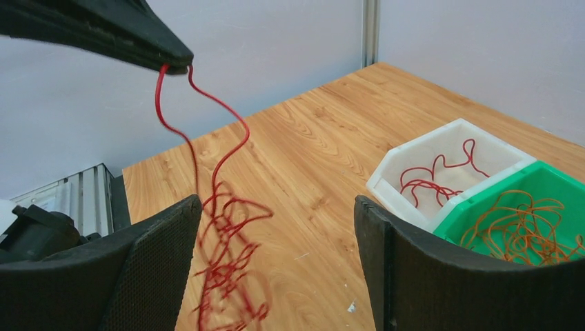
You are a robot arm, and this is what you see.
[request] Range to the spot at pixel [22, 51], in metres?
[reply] approx. 0.483 metres
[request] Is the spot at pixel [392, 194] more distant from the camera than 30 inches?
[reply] no
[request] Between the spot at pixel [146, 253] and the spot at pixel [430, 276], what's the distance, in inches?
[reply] approx. 3.2 inches
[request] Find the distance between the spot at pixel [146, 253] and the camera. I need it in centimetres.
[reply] approx. 9.1 centimetres
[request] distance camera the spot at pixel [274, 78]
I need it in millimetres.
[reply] approx. 732 millimetres
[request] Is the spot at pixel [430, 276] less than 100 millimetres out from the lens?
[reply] yes
